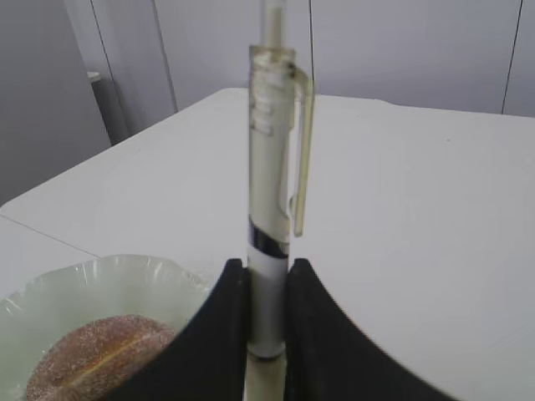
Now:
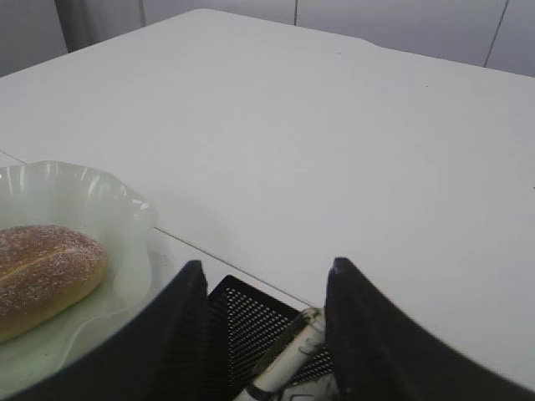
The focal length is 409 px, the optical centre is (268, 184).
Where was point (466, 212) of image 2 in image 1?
[505, 264]
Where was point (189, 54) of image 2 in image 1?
[222, 133]
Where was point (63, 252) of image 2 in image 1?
[141, 339]
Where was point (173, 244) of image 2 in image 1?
hidden
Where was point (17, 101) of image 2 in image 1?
[76, 195]
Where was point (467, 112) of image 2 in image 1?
[492, 161]
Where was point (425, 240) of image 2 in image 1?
[470, 295]
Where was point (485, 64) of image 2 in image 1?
[502, 110]
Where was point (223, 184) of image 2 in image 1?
hidden
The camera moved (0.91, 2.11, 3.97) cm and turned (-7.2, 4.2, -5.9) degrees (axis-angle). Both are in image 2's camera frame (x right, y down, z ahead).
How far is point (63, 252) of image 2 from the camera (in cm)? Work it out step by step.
Match in image 1: (141, 339)
Lens distortion: small
Corrected for the turn = (141, 339) rotated by (7.2, -4.2, 5.9) degrees = (100, 271)
Disparity in x = 100 - 63 = 37 px
Pixels from centre = 100 - 268 = -168 px
Depth = (focal length * move right - pixels from centre * move ahead) / disparity = (409 * 0.91 - (-168) * 3.97) / 37 = (372.19 - (-666.96)) / 37 = 1039.15 / 37 = 28.1 cm
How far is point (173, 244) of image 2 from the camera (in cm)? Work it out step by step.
Match in image 1: hidden, so can't triangulate
Depth by eye ≈ 36.2 cm
